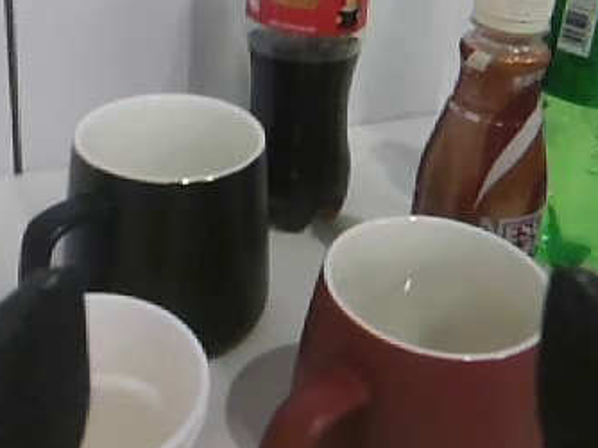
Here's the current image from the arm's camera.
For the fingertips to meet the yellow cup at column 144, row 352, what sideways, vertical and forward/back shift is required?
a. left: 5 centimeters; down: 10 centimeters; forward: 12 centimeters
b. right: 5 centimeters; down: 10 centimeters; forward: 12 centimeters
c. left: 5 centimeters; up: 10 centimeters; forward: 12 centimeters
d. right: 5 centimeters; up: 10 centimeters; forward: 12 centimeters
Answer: a.
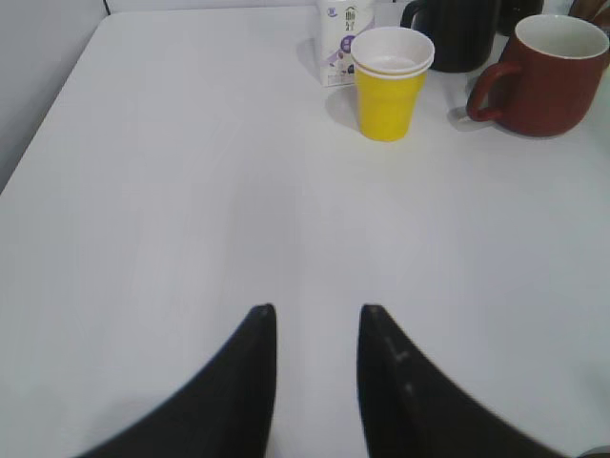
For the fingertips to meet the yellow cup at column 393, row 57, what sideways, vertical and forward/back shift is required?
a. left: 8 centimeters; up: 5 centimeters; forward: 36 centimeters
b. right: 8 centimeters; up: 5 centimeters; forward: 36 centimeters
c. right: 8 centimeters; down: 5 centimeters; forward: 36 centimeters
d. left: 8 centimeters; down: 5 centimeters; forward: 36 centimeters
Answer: b.
